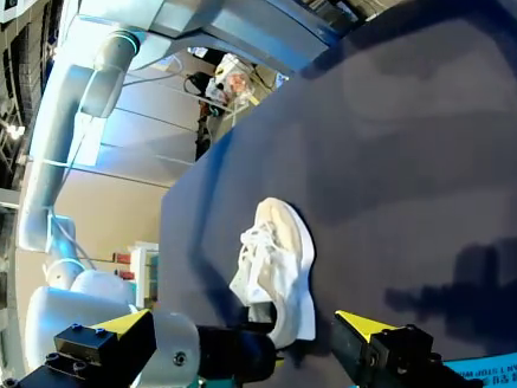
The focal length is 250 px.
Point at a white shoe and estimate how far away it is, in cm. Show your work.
Position in the image: (276, 257)
Edges: (235, 273), (307, 272)
Apparent span = sqrt((307 - 235)**2 + (273 - 272)**2) = 72 px
Physical span ~ 12.4 cm
Depth = focal length * physical span / apparent span = 250 * 12.4 / 72 = 43.1 cm
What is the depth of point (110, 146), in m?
2.06
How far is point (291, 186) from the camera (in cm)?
51.6
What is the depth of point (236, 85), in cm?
219.9
